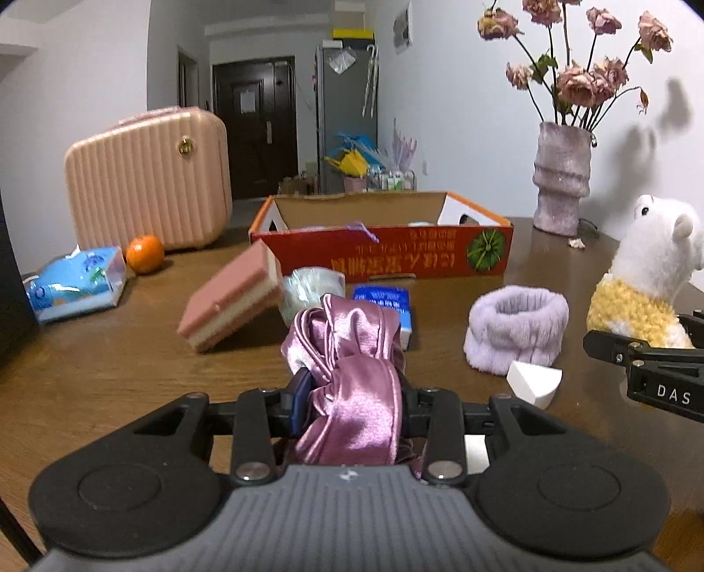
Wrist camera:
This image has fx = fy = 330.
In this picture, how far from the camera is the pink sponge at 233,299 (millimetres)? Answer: 258
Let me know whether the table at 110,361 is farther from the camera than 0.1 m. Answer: yes
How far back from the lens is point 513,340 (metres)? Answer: 0.229
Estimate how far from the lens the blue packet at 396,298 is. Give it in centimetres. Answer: 30.9
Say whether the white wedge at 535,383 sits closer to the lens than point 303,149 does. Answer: yes
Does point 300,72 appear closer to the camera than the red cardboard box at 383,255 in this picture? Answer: no
